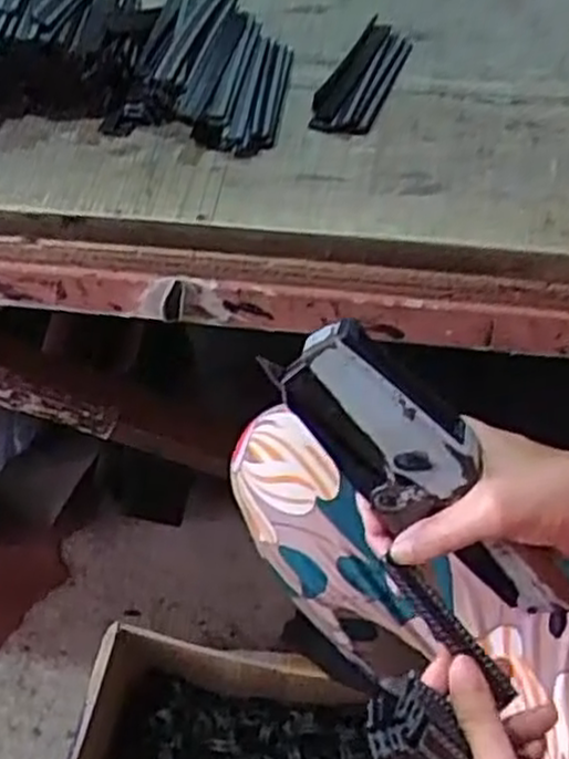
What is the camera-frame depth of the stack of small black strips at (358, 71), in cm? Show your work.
Edge pixels: (377, 16), (316, 130)
Actual span across the line of sight ~ 8.1 cm
Span in the image = sqrt((377 - 316)**2 + (130 - 16)**2) = 129 px
Focal length ~ 840 px
Distance from the camera = focal length * actual span / span in the image = 840 * 8.1 / 129 = 52.7 cm
